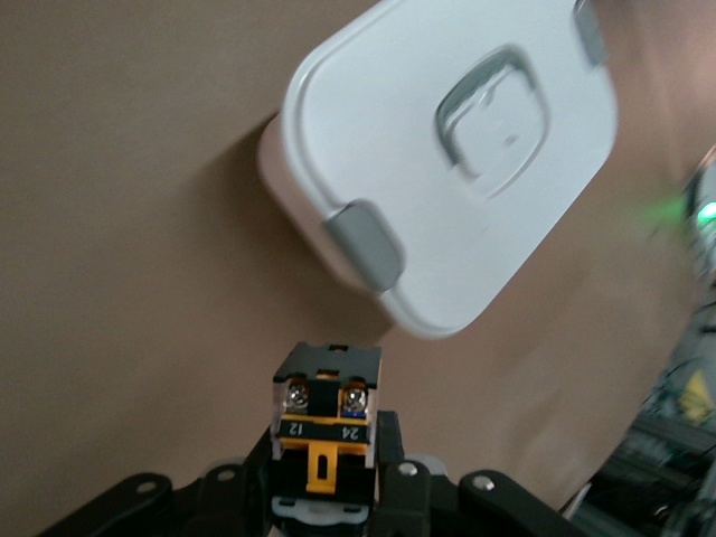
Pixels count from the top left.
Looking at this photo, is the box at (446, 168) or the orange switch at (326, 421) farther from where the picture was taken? the box
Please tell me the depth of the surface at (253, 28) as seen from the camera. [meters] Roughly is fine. 0.39 meters
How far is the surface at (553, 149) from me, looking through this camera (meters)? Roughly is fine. 0.39 meters
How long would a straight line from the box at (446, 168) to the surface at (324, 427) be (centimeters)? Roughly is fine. 25 centimeters
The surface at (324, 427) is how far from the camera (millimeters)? 117 millimeters
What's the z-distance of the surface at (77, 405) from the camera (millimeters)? 345 millimeters
